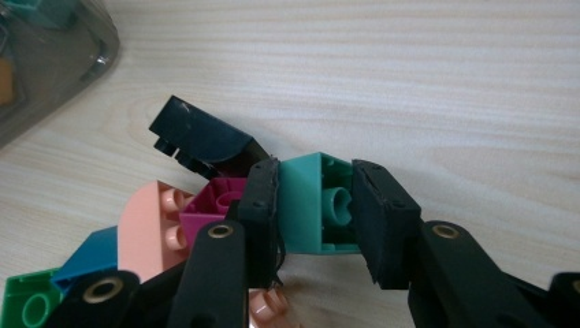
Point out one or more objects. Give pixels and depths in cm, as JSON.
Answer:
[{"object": "black sloped brick", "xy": [199, 133], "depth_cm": 12.4}, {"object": "peach rounded brick", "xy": [147, 228], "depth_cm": 11.6}, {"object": "teal plastic building brick", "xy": [308, 205], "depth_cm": 9.0}, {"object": "magenta brick", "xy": [219, 201], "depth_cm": 10.5}]

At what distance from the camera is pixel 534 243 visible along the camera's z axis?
0.113 meters

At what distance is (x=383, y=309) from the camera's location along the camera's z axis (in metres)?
0.117

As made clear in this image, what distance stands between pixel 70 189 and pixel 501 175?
22.2 cm

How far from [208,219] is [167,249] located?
3.2cm

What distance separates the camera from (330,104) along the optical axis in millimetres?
151

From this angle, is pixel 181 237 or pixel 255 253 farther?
pixel 181 237

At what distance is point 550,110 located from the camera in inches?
4.97

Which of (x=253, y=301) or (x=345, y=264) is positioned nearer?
(x=253, y=301)

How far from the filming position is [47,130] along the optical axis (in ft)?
0.628

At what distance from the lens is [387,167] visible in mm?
134

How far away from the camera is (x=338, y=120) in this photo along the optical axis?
5.79 inches

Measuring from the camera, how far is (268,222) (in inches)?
2.82

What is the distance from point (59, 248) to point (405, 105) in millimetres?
197

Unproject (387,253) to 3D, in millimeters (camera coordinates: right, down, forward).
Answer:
(24, 22, 74)

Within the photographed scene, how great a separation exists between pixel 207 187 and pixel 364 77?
0.315ft

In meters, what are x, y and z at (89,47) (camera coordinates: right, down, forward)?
(-0.138, -0.080, 0.203)

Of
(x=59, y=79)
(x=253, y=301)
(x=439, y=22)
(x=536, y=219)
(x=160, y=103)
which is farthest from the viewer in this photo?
(x=59, y=79)
